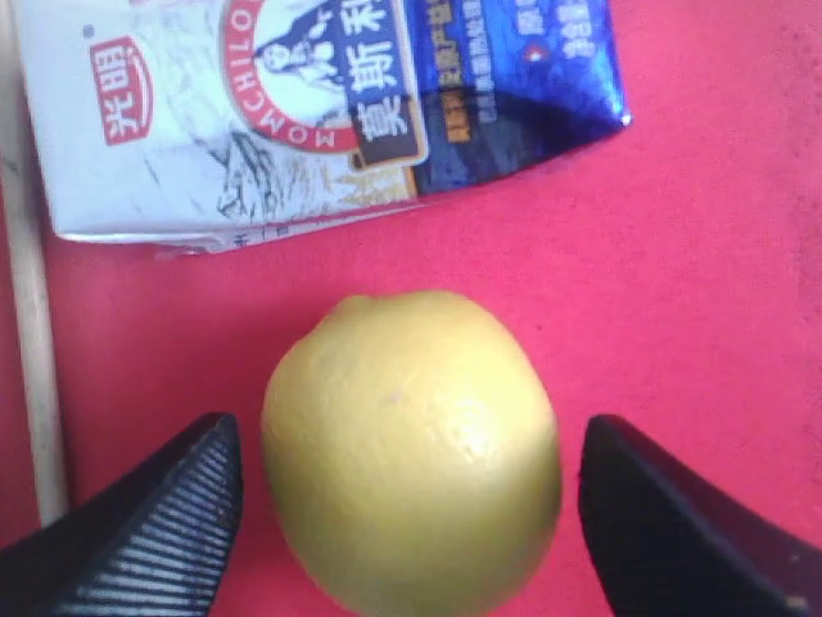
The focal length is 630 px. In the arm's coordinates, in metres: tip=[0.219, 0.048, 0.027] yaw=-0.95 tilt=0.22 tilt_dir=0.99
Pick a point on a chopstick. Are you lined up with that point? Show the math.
Chopstick: pixel (18, 166)
Going straight down, the gripper lands at: (405, 451)
Offset right in the picture ≈ -0.095 m
Offset up in the picture ≈ 0.052 m
Picture right, in the arm's axes = (cos(yaw), sin(yaw)) = (cos(-0.95), sin(-0.95)) = (0.582, -0.813)
Picture up, in the arm's axes = (-sin(yaw), cos(yaw)) = (0.813, 0.582)
Move = offset right * picture right + offset up * picture up = -0.095 * (0.582, -0.813) + 0.052 * (0.813, 0.582) = (-0.013, 0.107) m
New position = tip + move = (0.219, 0.048) + (-0.013, 0.107) = (0.206, 0.155) m
Length of the move = sqrt((-0.013)^2 + 0.107^2) = 0.108 m
Lined up (within 0.02 m)? 0.108 >= 0.02, so no
